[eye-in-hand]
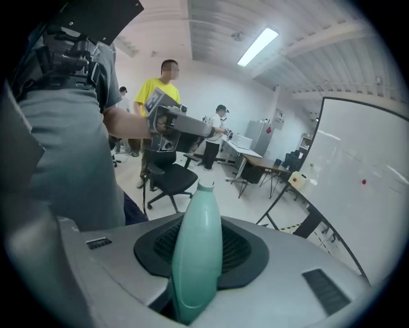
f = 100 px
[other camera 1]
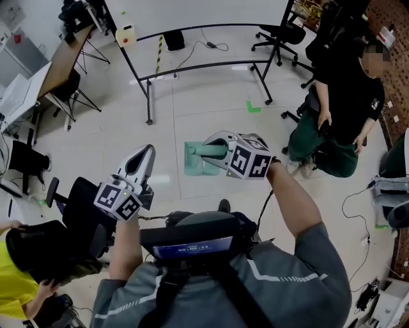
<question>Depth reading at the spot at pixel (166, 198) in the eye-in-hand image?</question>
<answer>1.71 meters</answer>
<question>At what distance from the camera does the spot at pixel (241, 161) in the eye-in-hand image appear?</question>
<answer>3.52 meters</answer>
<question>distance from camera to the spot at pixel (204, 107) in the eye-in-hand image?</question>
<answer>3.21 meters</answer>
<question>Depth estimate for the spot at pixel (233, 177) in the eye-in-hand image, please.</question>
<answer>3.03 meters</answer>
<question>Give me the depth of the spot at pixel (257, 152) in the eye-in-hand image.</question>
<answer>3.14 meters</answer>
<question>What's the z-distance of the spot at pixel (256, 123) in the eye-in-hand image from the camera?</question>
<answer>3.00 meters</answer>
